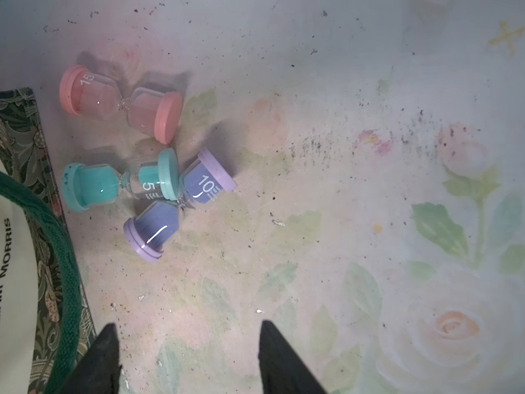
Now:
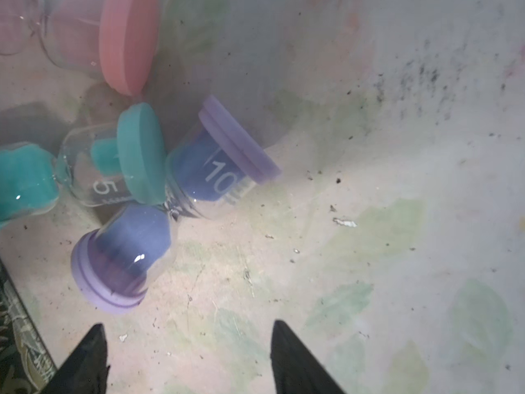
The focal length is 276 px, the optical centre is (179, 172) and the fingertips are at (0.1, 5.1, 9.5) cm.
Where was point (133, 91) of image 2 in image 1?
[167, 142]
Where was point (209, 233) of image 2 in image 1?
[200, 226]
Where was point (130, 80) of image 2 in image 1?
[166, 137]
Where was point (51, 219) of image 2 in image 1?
[107, 213]
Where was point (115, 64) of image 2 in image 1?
[161, 129]
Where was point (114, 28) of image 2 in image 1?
[162, 113]
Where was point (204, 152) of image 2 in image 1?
[201, 176]
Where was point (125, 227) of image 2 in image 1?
[155, 212]
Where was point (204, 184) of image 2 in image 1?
[199, 189]
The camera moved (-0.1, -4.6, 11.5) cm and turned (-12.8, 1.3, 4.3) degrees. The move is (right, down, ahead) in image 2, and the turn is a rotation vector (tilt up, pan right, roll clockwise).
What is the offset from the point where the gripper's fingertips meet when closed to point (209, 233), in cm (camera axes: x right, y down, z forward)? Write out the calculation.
Same point in image 1: (200, 226)
Lens distortion: small
Without the rotation = (200, 226) rotated by (12.8, -1.3, -4.3) degrees = (195, 162)
Shift in y = 162 - 233 = -71 px
Pixels from centre = 162 - 172 = -10 px
Depth = (focal length * move down - pixels from centre * move ahead) / shift = (276 * (-4.6) - (-10) * 11.5) / (-71) = (-1269.6 - (-115)) / (-71) = -1154.6 / (-71) = 16.3 cm
Right of the camera ~ 1.7 cm
Down from the camera ~ 3.4 cm
Offset = (right, down, depth) - fingertips = (1.7, 3.4, 16.3) - (0.1, 5.1, 9.5) = (1.6, -1.7, 6.8) cm
Between the fingers? no
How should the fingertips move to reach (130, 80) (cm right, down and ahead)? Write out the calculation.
Same point in image 1: (166, 137)
Lens distortion: small, but non-square pixels can throw off triangulation
Depth ~ 11.9 cm
Right of the camera ~ -2.1 cm
Down from the camera ~ -3.7 cm
Offset = (right, down, depth) - fingertips = (-2.1, -3.7, 11.9) - (0.1, 5.1, 9.5) = (-2.2, -8.8, 2.4) cm
Between the fingers? no
